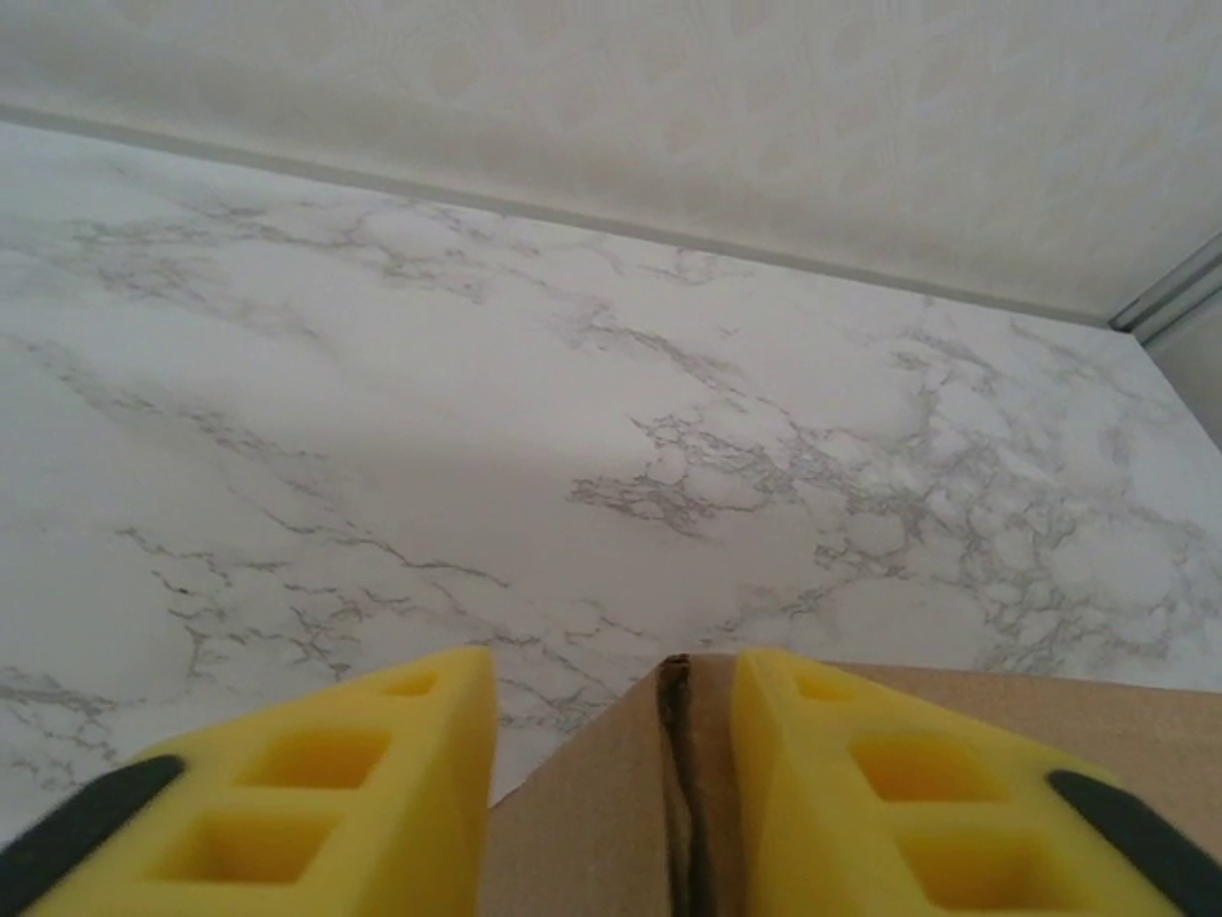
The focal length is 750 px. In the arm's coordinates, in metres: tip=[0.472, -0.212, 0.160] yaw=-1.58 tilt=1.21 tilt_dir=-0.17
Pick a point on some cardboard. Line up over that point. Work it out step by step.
Cardboard: at (673, 860)
Going straight down, the gripper lands at: (400, 867)
Offset right in the image ≈ 0.008 m
Offset up in the image ≈ -0.019 m
Image right, in the arm's axes = (cos(yaw), sin(yaw)) = (cos(-1.58), sin(-1.58)) = (-0.009, -1.000)
Image up, in the arm's axes = (-sin(yaw), cos(yaw)) = (1.000, -0.009)
Move = offset right × image right + offset up × image up = 0.008 × (-0.009, -1.000) + (-0.019) × (1.000, -0.009) = (-0.019, -0.008) m
New position = tip + move = (0.472, -0.212) + (-0.019, -0.008) = (0.453, -0.220) m
Length of the move = √((-0.019)² + (-0.008)²) = 0.021 m
Lined up before the move (within 0.02 m)? 0.021 ≥ 0.02, so no
